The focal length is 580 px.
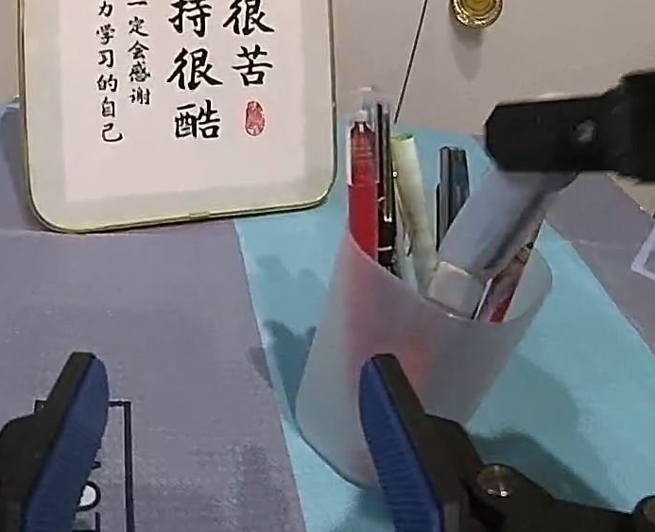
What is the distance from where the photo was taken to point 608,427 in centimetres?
27.2

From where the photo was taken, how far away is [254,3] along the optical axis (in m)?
0.318

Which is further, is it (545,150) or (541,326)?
(541,326)

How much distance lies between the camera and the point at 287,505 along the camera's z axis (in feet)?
0.670

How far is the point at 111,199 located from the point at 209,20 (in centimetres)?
11.8

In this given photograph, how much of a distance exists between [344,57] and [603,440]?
531 millimetres

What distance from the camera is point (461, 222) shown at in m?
0.175

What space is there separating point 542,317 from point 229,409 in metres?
0.201

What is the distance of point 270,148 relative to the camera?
1.134ft

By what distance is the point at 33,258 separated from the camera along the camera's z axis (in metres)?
0.270

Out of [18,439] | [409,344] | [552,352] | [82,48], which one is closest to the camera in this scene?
[18,439]

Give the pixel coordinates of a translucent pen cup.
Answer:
[412,350]

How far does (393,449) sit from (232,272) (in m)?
0.221

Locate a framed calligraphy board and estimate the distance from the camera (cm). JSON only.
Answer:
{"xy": [177, 37], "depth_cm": 29.9}

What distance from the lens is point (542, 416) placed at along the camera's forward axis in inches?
10.66

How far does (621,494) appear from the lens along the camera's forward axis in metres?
0.237

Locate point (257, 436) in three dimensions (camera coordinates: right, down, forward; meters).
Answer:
(-0.027, 0.069, 0.227)

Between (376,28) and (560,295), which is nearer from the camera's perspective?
(560,295)

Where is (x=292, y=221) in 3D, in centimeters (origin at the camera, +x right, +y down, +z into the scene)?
(-2.1, -2.7, 35.6)
